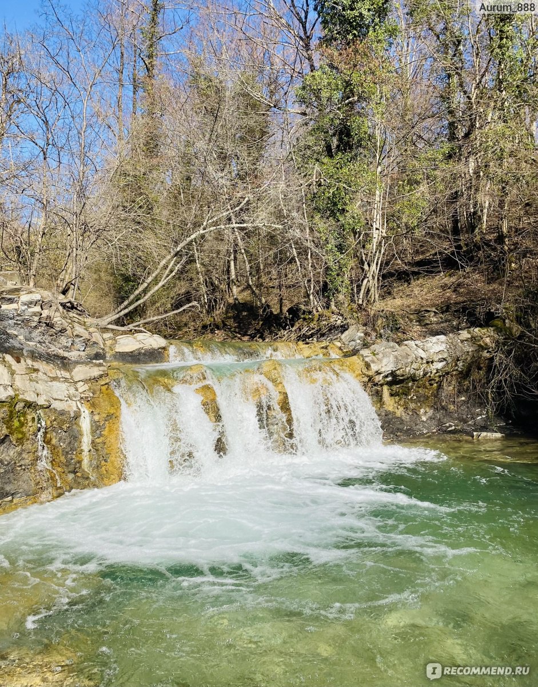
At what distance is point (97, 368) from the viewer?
6.93m

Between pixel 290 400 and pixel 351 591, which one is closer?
pixel 351 591

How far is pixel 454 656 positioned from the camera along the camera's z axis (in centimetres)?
307

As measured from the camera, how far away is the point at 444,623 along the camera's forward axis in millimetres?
3385

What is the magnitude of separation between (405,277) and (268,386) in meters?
7.52

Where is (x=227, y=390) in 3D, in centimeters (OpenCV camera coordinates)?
(-66, 74, 761)

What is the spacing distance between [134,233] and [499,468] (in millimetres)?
8306

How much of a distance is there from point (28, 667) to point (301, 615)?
181cm

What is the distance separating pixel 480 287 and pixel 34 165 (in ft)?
31.6

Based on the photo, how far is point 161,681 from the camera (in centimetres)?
292

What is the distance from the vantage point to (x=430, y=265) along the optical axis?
13.8 m

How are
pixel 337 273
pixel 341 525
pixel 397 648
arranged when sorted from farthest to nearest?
pixel 337 273
pixel 341 525
pixel 397 648

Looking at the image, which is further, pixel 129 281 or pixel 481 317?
pixel 129 281

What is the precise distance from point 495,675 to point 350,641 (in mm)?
887

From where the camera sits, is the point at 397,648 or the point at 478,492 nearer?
the point at 397,648

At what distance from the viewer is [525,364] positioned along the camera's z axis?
8.88 metres

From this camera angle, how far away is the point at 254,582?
159 inches

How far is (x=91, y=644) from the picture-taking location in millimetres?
3207

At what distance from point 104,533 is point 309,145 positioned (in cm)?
1048

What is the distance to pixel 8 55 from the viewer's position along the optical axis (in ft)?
28.3

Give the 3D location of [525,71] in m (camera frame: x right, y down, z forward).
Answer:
(5.43, -5.75, 10.15)

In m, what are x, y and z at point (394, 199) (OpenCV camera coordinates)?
(3.01, -3.45, 11.48)

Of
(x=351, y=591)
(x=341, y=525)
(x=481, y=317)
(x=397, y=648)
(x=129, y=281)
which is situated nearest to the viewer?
(x=397, y=648)
